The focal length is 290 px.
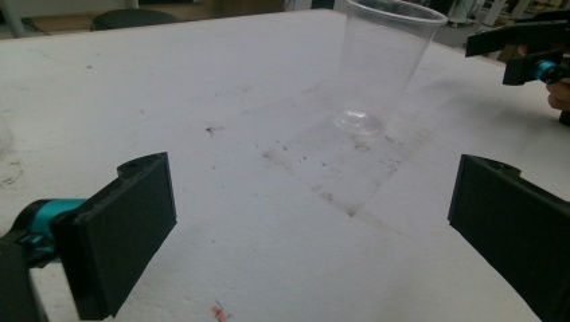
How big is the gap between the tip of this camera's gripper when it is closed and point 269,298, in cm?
5.7

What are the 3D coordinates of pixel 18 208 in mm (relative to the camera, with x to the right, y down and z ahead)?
(-134, 24, 145)

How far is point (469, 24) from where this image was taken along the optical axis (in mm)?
4128

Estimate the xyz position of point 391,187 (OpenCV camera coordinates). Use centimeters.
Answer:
(7.3, 1.8, 19.9)

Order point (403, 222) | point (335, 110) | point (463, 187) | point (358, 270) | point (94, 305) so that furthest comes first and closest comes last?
point (335, 110) → point (403, 222) → point (358, 270) → point (463, 187) → point (94, 305)

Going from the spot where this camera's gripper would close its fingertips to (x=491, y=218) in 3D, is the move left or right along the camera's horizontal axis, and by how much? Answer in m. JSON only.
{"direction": "right", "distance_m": 0.048}

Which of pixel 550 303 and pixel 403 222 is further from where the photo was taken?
pixel 403 222

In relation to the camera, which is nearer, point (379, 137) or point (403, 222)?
point (403, 222)

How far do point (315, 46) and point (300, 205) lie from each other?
0.317m

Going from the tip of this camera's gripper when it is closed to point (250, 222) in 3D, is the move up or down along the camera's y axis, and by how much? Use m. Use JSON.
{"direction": "down", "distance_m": 0.026}

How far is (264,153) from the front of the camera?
0.208 meters

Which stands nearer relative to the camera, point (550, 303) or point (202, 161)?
point (550, 303)

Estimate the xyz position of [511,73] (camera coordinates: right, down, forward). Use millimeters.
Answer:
(194, -75, 248)

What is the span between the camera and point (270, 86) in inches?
11.57

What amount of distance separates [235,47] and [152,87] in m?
0.148

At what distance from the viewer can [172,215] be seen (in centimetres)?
8.9

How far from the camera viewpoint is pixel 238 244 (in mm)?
147

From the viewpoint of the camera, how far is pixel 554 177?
238 millimetres

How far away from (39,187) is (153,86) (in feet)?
0.437

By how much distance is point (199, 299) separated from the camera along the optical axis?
123 mm

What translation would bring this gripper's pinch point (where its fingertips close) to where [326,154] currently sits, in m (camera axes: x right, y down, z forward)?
(0.021, -0.012, 0.103)

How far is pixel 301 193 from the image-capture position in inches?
7.13

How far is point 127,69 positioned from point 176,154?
0.146 meters

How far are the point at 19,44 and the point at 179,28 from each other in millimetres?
174

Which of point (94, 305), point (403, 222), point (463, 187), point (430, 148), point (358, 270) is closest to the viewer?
point (94, 305)

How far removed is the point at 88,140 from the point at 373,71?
0.205 meters

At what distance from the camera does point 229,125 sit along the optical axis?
0.229 meters
